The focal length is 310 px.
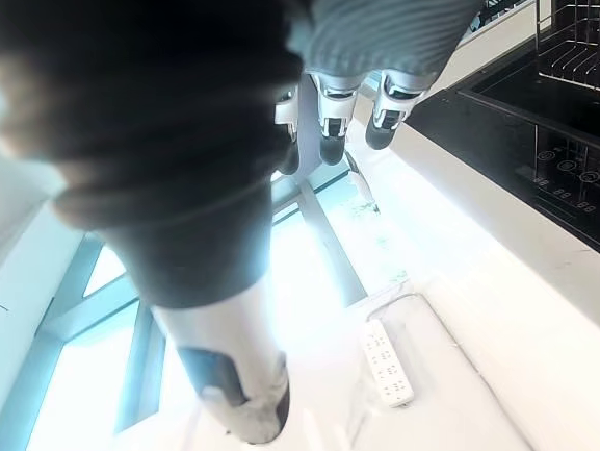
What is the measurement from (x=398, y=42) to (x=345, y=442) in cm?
77.2

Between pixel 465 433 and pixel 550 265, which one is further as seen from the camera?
pixel 465 433

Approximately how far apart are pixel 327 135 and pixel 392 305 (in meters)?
0.74

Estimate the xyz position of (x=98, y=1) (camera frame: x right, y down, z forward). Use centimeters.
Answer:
(-2.8, -3.1, 4.6)

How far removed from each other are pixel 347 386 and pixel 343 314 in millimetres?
197

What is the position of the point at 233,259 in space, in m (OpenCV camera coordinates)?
(-0.014, 0.007, 0.066)

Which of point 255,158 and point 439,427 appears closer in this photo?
point 255,158

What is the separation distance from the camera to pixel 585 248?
0.689ft

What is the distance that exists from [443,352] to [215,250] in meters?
0.76

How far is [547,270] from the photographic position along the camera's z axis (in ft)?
0.69

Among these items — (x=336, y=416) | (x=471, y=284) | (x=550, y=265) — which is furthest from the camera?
(x=336, y=416)

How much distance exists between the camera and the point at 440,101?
481 mm

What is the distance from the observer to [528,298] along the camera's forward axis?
0.793 feet

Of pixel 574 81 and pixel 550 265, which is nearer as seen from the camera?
pixel 550 265

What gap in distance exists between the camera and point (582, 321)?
0.19m

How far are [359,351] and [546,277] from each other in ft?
2.09

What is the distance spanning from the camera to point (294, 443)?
2.303ft

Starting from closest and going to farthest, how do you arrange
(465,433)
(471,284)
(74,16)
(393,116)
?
(74,16), (393,116), (471,284), (465,433)

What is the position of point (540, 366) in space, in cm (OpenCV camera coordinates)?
(23.4, 13.7, 30.1)

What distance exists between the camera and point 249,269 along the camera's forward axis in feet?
0.23

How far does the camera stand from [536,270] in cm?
21.5

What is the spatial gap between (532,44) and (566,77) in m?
0.11

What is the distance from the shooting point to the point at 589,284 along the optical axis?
194mm
